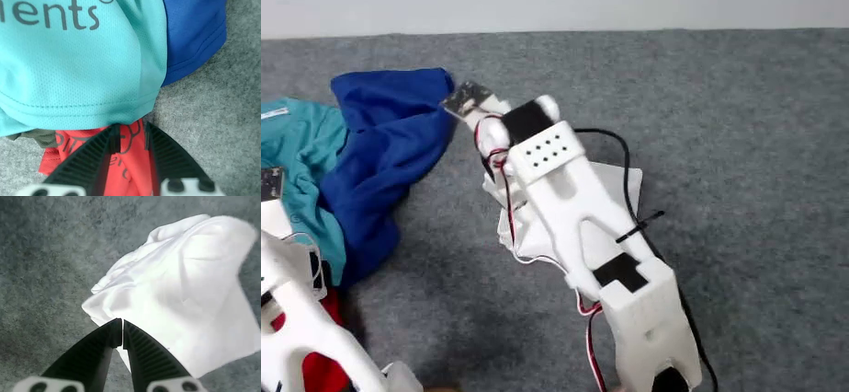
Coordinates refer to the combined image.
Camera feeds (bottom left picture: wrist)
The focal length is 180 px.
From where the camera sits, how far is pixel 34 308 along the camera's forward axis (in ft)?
0.653

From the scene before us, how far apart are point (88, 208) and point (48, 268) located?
0.233 ft

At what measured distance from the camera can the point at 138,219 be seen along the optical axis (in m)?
0.170

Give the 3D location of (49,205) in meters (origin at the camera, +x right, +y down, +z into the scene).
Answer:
(-0.075, -0.079, 0.164)

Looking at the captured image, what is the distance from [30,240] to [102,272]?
73mm

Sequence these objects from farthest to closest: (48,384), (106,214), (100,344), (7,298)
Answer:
(7,298)
(106,214)
(100,344)
(48,384)

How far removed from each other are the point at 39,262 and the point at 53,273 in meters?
0.017

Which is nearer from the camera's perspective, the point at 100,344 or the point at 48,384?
the point at 48,384

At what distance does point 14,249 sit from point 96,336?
13.4 cm

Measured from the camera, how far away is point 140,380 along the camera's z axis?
0.081 meters

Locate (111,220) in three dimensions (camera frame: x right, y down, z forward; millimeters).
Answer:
(-21, -68, 170)

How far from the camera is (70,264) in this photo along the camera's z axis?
0.602 ft

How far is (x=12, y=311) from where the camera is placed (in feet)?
0.655

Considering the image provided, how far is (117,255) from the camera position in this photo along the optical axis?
180mm

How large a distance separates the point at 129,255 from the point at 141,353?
0.344 feet

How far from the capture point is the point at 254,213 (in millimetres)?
171

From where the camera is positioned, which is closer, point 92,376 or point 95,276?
point 92,376

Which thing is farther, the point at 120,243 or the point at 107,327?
the point at 120,243

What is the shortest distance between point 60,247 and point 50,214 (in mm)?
29

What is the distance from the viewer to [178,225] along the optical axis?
0.557 feet

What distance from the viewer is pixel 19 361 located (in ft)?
0.724

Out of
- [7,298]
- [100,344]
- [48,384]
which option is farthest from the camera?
[7,298]

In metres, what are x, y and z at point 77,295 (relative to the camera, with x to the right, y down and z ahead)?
(-0.060, 0.001, 0.195)
